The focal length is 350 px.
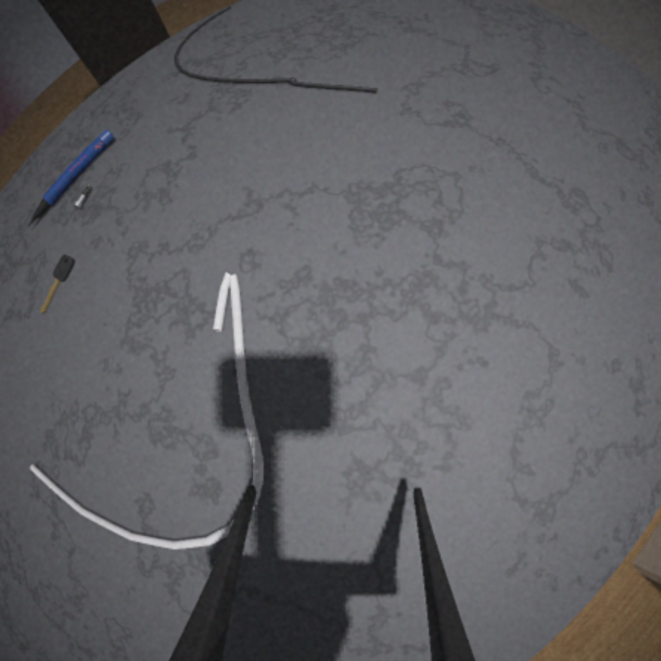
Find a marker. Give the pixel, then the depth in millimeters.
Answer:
[73,171], 239 millimeters

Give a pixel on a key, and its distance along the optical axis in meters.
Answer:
(60,277), 0.214 meters

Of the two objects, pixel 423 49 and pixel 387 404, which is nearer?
pixel 387 404

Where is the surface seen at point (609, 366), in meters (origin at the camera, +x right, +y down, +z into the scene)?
(0.165, 0.018, 0.157)

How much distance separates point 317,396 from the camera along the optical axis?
17.2cm

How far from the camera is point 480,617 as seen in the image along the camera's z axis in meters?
0.129

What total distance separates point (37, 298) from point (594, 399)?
1.333 ft

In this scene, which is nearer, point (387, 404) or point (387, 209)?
point (387, 404)

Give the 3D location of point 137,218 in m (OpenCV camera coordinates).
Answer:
(-0.142, -0.085, 0.220)

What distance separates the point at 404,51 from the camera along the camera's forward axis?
0.246 meters

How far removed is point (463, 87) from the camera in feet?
0.740

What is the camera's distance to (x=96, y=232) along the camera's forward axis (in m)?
0.224

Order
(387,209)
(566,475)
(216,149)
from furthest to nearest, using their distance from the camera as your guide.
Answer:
(216,149) → (387,209) → (566,475)

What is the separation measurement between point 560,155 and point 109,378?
0.354 metres

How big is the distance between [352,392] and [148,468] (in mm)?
127

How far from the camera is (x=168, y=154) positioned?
23.5 cm

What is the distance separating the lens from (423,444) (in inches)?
6.30

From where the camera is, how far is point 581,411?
0.502 feet

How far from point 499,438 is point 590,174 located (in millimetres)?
211
